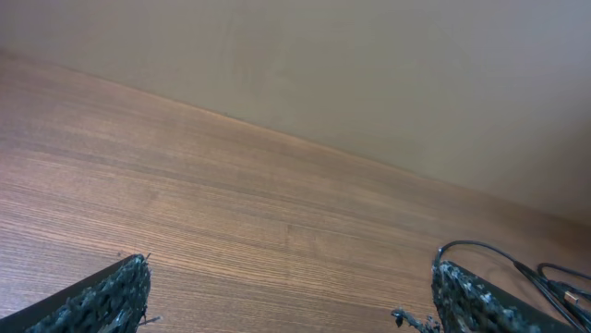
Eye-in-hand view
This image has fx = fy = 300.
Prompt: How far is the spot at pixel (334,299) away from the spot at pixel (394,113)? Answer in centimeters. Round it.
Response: about 44 centimetres

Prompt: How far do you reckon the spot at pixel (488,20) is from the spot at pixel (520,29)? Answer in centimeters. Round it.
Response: about 7 centimetres

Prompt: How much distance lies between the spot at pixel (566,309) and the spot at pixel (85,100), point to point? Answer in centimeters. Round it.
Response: about 80 centimetres

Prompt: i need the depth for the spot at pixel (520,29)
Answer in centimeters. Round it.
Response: about 55 centimetres

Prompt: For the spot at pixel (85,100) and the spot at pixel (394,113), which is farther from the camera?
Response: the spot at pixel (394,113)

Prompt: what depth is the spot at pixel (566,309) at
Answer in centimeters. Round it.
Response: about 44 centimetres

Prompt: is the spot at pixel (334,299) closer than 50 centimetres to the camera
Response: yes

